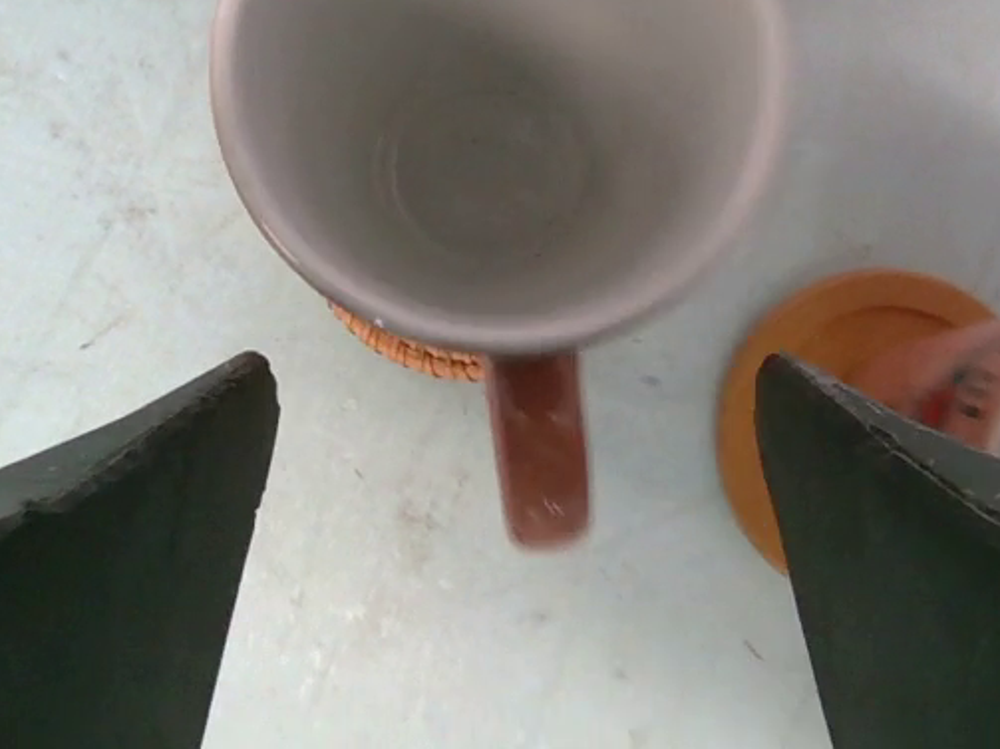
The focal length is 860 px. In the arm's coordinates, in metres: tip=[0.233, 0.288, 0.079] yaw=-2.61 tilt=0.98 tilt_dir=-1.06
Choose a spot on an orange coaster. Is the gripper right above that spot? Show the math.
Orange coaster: at (869, 310)
Where the gripper would land: (511, 376)
Offset right in the image ~ 0.096 m
Offset up in the image ~ 0.015 m
Image right, in the arm's axes = (cos(yaw), sin(yaw)) = (cos(-2.61), sin(-2.61)) = (-0.862, -0.507)
Image up, in the arm's axes = (-sin(yaw), cos(yaw)) = (0.507, -0.862)
Move = offset right * image right + offset up * image up = 0.096 * (-0.862, -0.507) + 0.015 * (0.507, -0.862) = (-0.075, -0.062) m
New position = tip + move = (0.233, 0.288) + (-0.075, -0.062) = (0.158, 0.226) m
Length of the move = sqrt((-0.075)**2 + (-0.062)**2) = 0.097 m
Lined up (within 0.02 m)? 0.097 >= 0.02, so no
